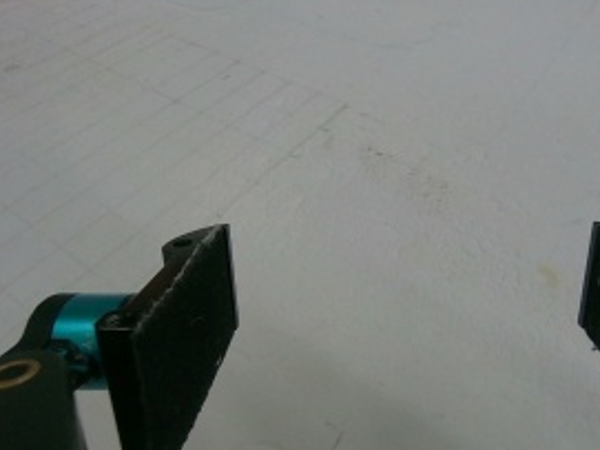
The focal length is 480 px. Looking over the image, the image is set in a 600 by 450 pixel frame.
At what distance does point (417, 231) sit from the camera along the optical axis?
0.191 m

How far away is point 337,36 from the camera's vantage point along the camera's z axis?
0.303 metres

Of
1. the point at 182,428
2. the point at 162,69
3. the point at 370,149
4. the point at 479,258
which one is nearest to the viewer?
the point at 182,428

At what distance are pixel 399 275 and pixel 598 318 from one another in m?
0.090

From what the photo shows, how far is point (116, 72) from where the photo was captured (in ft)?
0.953

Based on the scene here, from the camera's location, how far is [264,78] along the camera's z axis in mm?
275

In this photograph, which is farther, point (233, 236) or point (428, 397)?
point (233, 236)

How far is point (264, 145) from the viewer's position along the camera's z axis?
235 millimetres

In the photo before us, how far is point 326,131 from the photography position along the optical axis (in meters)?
0.239

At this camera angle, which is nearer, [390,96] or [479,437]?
[479,437]

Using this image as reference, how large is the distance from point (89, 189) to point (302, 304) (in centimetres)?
11.4

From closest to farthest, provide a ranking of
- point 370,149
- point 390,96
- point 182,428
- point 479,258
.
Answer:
point 182,428, point 479,258, point 370,149, point 390,96

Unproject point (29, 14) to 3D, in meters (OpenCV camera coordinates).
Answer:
(-0.180, -0.142, 0.350)

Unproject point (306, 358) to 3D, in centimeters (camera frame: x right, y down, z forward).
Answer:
(0.3, 4.4, 15.9)

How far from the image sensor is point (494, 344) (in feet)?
0.508

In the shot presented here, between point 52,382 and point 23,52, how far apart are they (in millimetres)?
310

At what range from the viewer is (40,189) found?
0.226 meters

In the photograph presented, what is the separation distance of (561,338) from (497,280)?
0.098ft

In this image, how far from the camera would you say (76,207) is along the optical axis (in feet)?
0.712

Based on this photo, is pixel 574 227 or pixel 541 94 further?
pixel 541 94

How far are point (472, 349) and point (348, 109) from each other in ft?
0.467

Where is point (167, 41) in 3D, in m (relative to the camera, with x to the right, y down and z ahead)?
(-0.081, -0.114, 0.313)

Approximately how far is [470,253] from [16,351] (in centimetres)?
15.1
